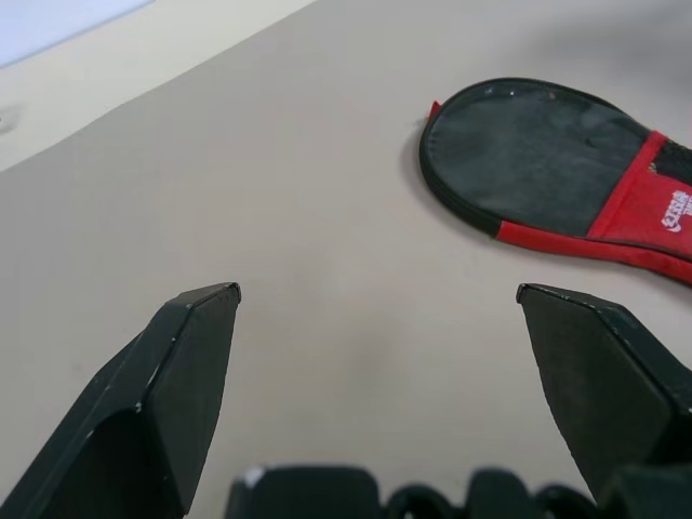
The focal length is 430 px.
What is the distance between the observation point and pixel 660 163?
30.4cm

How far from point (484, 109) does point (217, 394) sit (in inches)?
13.33

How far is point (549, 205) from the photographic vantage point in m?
0.292

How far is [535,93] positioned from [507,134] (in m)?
0.060

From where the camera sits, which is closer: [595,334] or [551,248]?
[595,334]

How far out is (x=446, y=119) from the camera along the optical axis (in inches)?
13.65

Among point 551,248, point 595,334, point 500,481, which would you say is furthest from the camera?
point 551,248

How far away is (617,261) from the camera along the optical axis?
0.884 ft

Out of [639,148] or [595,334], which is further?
[639,148]

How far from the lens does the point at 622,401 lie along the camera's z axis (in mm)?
67

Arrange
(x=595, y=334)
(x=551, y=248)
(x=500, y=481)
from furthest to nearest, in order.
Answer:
1. (x=551, y=248)
2. (x=595, y=334)
3. (x=500, y=481)

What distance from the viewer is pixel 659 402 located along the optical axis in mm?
60

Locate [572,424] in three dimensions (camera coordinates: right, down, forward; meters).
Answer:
(0.043, 0.031, 0.080)

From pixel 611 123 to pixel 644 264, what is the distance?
0.134m

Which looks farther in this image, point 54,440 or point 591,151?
point 591,151

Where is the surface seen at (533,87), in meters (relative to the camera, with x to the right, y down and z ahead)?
(0.160, -0.149, 0.362)

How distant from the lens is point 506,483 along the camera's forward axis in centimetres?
5.3

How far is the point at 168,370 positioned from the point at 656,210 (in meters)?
0.322

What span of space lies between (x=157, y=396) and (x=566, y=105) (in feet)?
1.280

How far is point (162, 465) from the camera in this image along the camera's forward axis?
0.062m

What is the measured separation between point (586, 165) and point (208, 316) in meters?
0.320

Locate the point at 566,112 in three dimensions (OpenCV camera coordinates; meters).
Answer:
(0.181, -0.122, 0.348)

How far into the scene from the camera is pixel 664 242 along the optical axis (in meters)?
0.263
